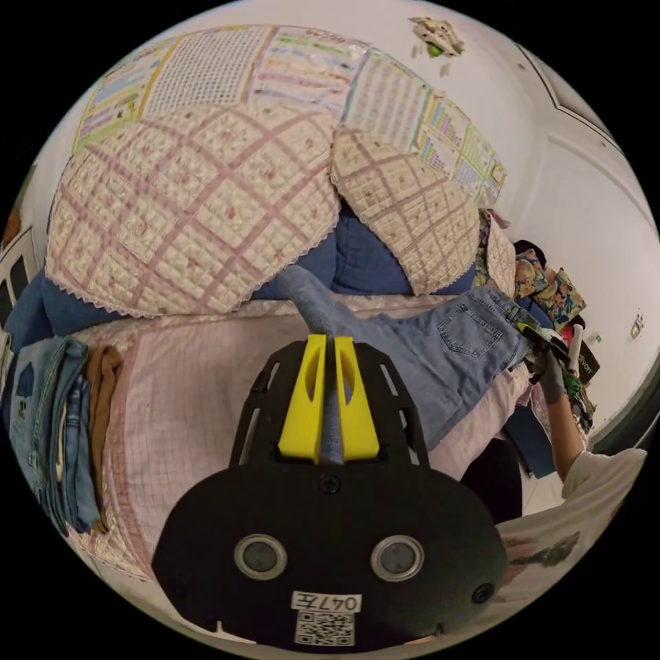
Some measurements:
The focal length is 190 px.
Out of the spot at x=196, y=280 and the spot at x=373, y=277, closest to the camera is the spot at x=196, y=280.
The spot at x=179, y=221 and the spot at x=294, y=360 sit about 21.1 inches from each other.
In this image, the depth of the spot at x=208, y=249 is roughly 16.3 inches.
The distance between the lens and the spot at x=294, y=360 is 3.9 inches.
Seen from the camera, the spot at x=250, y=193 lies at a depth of 16.2 inches.
